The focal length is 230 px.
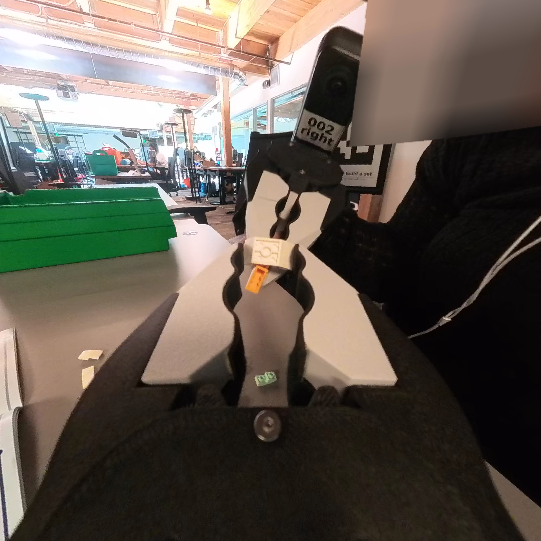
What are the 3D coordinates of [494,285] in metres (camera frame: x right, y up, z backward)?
(0.187, -0.012, -0.190)

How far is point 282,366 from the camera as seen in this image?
20.5cm

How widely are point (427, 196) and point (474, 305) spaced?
0.586ft

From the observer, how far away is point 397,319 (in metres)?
0.311

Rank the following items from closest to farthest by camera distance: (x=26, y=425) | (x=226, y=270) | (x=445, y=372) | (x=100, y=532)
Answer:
(x=100, y=532) → (x=226, y=270) → (x=26, y=425) → (x=445, y=372)

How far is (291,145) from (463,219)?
20.3 cm

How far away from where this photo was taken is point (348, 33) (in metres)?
0.147

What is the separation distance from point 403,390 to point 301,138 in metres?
0.225

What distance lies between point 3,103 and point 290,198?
23.703 feet

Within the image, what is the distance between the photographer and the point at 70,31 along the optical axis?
3.759 metres

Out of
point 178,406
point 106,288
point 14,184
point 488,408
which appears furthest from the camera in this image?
point 14,184

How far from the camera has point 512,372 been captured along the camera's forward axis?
0.602 feet

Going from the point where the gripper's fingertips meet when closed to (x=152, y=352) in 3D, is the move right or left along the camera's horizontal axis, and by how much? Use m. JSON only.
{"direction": "left", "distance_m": 0.037}

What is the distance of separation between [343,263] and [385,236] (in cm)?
8.3

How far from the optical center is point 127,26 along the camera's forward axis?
4.146 metres

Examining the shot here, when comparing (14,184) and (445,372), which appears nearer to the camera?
(445,372)

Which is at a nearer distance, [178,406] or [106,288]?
[178,406]

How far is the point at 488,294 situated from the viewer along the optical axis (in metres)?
0.194

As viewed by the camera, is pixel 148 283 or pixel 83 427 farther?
pixel 148 283

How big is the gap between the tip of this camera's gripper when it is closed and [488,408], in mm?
249

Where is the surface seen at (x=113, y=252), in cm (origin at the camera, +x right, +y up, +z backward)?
(-28.6, 3.2, -41.2)

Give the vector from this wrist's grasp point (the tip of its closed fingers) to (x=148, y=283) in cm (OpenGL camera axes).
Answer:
(-18.0, -3.4, -18.3)

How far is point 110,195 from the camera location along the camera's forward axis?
1.779 feet

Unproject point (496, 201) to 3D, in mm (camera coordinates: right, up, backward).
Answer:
(217, 66, -218)

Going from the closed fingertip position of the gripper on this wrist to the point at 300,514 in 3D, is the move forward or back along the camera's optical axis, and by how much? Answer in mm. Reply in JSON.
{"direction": "back", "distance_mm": 113}

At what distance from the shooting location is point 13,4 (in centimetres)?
360.0

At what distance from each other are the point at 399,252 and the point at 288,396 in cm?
27.3
